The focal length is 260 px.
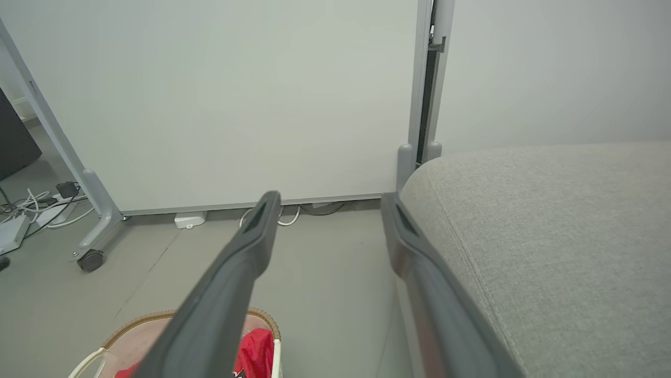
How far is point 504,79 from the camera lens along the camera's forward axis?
1.988 feet

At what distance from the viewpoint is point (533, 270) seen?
21.5 centimetres

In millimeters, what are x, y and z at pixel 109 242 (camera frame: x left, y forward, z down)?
(737, 817, 179)

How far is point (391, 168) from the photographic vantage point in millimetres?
747

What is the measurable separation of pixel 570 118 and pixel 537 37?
25.8 centimetres

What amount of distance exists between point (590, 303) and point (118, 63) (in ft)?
2.931

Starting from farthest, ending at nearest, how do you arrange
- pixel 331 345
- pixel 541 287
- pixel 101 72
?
pixel 101 72 > pixel 331 345 > pixel 541 287

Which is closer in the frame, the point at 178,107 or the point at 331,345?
the point at 331,345

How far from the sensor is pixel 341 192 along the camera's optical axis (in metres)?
0.794

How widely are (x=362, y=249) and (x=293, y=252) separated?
0.194 meters

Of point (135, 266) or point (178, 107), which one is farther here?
point (135, 266)

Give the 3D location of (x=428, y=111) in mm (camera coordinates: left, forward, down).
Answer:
(-249, 665, -200)

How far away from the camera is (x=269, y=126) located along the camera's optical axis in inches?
26.49

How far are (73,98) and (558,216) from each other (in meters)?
1.006

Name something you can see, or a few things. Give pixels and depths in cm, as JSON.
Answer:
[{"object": "basket", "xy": [142, 320], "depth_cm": 41.1}, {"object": "seat", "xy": [551, 236], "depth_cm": 23.5}]

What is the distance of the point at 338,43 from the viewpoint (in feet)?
1.862

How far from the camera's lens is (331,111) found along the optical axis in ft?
2.140

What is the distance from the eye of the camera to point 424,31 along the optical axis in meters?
0.555
